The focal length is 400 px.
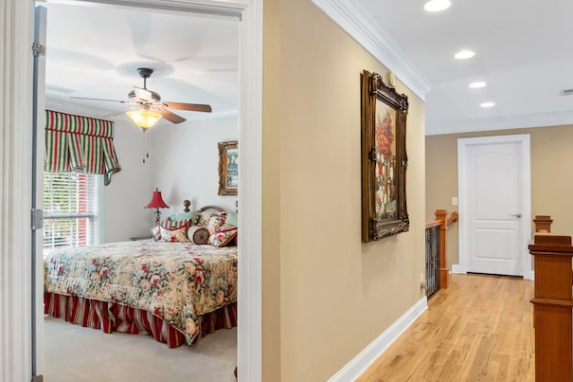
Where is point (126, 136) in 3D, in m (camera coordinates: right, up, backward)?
(-2.37, 0.81, -5.89)

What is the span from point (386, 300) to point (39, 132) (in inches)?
102

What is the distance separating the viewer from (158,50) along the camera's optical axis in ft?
10.9

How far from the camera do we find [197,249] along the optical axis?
13.5 ft

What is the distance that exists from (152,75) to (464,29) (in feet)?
9.32

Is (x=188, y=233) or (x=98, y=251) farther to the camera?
(x=188, y=233)

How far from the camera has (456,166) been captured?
6198 millimetres

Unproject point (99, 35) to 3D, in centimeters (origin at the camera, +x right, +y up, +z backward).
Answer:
(-141, 117, -301)

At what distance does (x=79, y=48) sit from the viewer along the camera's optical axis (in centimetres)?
327

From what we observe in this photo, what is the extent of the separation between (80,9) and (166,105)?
1.16 m

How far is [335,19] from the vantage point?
236cm

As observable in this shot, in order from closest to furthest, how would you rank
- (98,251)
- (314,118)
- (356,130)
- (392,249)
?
(314,118) → (356,130) → (392,249) → (98,251)

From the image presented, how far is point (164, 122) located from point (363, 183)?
14.0 ft

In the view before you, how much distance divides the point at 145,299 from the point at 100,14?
2157 mm

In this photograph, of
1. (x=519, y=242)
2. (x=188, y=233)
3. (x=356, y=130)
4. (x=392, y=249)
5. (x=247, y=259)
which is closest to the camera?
(x=247, y=259)

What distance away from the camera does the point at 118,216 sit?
5.73 m

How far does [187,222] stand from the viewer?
510 centimetres

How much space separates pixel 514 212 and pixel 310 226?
4.98 meters

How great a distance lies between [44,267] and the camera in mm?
3990

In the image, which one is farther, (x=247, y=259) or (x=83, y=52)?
(x=83, y=52)

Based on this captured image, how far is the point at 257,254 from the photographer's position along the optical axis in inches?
71.1

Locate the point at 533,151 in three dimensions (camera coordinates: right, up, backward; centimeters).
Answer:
(353, 57, -571)

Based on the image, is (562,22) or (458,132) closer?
(562,22)
